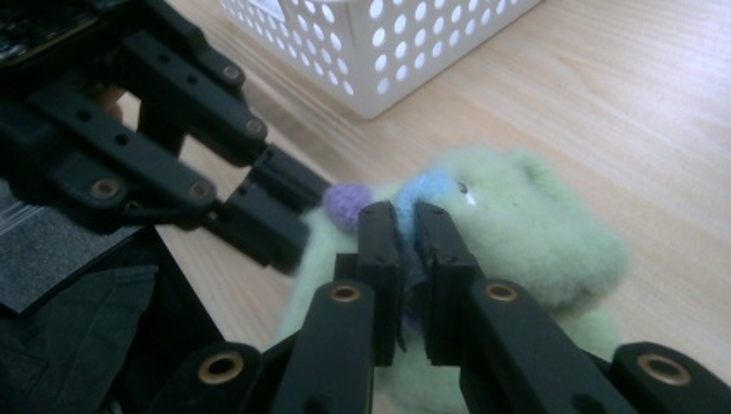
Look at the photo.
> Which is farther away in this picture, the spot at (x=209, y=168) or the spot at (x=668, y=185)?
The spot at (x=209, y=168)
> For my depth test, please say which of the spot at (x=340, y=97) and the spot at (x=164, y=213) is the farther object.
The spot at (x=340, y=97)
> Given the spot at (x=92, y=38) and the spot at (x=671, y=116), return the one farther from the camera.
The spot at (x=671, y=116)
